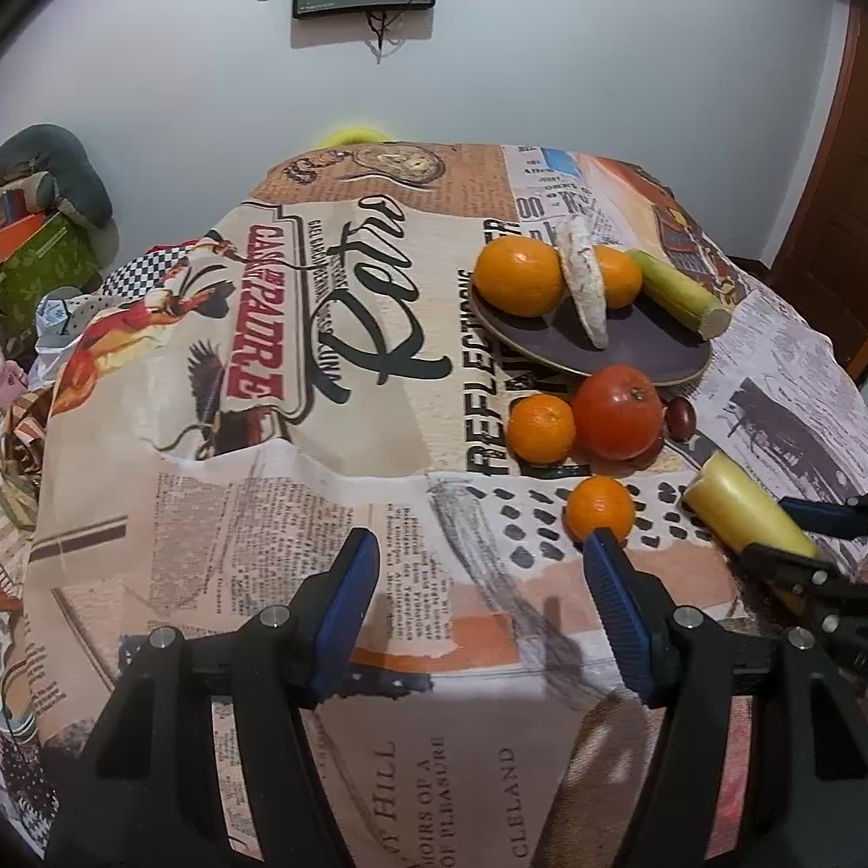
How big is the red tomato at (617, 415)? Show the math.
True size ~ 4.7 cm
Endpoints: (596, 373), (637, 454)
Apparent size = sqrt((637 - 596)**2 + (454 - 373)**2) = 91 px
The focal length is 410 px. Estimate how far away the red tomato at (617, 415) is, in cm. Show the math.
Depth = focal length * true size / apparent size = 410 * 4.7 / 91 = 21.2 cm
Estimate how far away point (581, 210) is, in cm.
44.1
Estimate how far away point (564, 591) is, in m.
0.17
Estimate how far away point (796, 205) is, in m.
1.44
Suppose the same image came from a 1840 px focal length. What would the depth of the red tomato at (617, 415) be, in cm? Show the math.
Depth = focal length * true size / apparent size = 1840 * 4.7 / 91 = 95.0 cm
